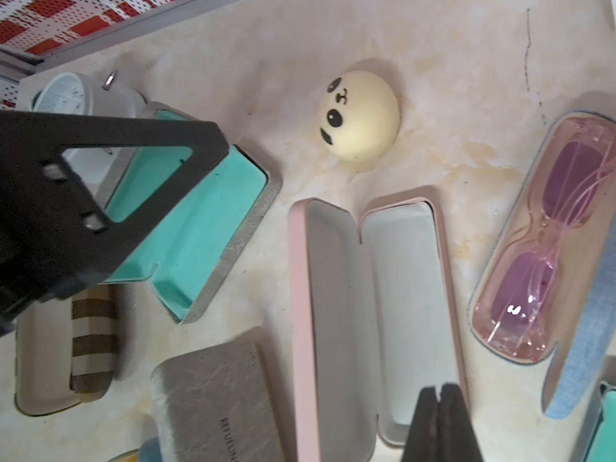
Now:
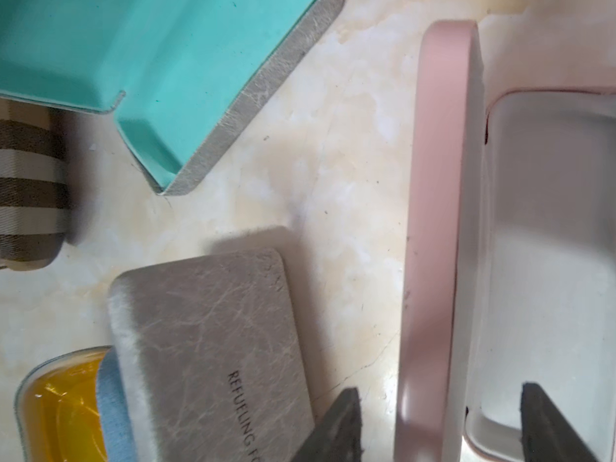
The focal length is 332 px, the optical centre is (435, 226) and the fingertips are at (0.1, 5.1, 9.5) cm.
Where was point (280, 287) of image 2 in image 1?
[255, 363]
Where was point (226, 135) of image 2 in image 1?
[220, 275]
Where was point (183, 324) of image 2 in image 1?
[192, 389]
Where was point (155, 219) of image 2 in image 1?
[176, 344]
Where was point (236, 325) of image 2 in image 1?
[225, 388]
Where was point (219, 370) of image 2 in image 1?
[214, 417]
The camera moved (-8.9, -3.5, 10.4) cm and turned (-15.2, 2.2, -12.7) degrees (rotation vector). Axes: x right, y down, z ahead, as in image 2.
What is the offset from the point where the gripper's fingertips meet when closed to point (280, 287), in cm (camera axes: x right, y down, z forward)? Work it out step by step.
Match in image 1: (255, 363)
Lens distortion: small, but non-square pixels can throw off triangulation
Depth ≈ 17.6 cm
Right of the camera ≈ -8.2 cm
Down from the camera ≈ 3.0 cm
Offset = (right, down, depth) − fingertips = (-8.2, 3.0, 17.6) − (0.1, 5.1, 9.5) = (-8.3, -2.1, 8.1) cm
Would the fingertips close on that exact spot? no
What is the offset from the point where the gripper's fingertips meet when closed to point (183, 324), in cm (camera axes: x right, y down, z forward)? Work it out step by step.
Match in image 1: (192, 389)
Lens distortion: small, but non-square pixels can throw off triangulation
Depth ≈ 13.6 cm
Right of the camera ≈ -10.4 cm
Down from the camera ≈ 3.8 cm
Offset = (right, down, depth) − fingertips = (-10.4, 3.8, 13.6) − (0.1, 5.1, 9.5) = (-10.5, -1.3, 4.1) cm
Would the fingertips close on that exact spot? no
